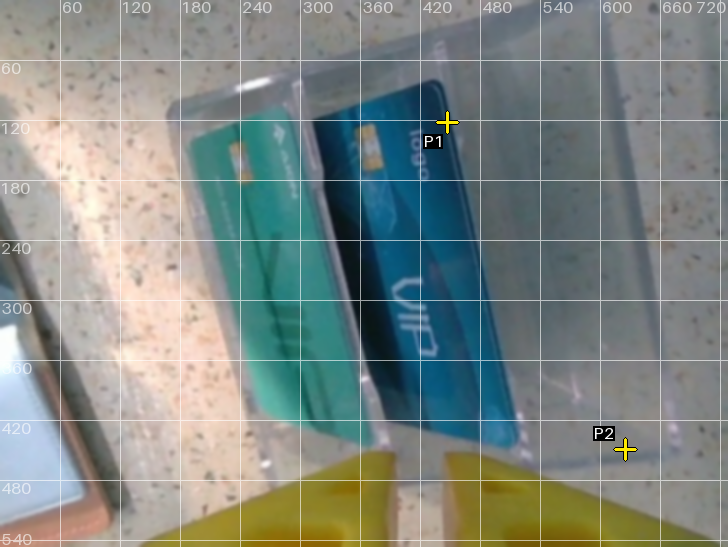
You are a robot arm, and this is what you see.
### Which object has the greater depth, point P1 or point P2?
Point P2 sits farther back.

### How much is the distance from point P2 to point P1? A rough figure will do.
Roughly 13 cm in a straight line.

